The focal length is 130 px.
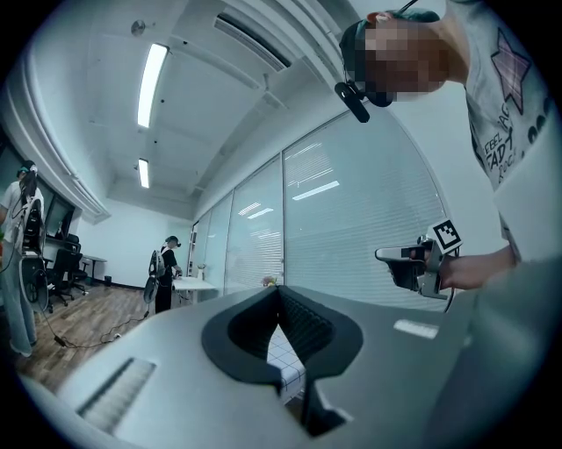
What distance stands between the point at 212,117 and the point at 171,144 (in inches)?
49.62

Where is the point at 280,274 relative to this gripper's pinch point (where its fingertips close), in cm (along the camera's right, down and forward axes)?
(0.6, 37.1, 93.0)

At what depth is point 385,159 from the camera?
0.689 meters

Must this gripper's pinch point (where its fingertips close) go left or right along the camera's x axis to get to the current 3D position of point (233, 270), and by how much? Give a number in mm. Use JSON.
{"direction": "left", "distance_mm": 594}

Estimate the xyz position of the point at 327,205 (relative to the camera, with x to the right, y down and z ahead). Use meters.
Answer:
(0.357, -0.122, 0.924)

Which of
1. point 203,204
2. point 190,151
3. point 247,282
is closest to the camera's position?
point 247,282

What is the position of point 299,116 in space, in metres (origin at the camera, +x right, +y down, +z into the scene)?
(0.257, -1.356, 1.410)

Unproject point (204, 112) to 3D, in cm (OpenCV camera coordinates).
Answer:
(-129.5, -191.2, 172.2)

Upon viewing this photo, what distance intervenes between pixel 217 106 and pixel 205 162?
5.087ft

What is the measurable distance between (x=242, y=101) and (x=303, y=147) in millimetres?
1487

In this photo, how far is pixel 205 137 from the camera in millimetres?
2226

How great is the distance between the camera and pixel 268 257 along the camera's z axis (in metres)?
1.205

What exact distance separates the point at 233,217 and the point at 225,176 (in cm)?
128.5

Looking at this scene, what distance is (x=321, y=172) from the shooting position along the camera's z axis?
3.358 feet

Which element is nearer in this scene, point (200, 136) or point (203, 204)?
point (200, 136)

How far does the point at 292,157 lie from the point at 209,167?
286.3 cm

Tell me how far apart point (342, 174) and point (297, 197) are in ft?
1.361

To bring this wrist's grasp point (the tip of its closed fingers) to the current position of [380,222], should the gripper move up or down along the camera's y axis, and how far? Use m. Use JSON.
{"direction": "up", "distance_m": 0.054}

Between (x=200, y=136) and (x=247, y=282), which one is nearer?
(x=247, y=282)

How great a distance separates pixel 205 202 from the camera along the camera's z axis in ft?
11.342

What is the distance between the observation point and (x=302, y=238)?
1.008 meters

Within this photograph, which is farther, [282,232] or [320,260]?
[282,232]

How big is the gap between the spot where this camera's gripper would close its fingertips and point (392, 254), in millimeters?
251

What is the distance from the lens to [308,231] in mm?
984

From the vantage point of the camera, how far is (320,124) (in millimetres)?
1131

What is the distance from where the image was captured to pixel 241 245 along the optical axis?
5.204 ft

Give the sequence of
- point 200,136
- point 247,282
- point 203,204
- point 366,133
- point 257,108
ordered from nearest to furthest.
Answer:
point 366,133 < point 247,282 < point 257,108 < point 200,136 < point 203,204
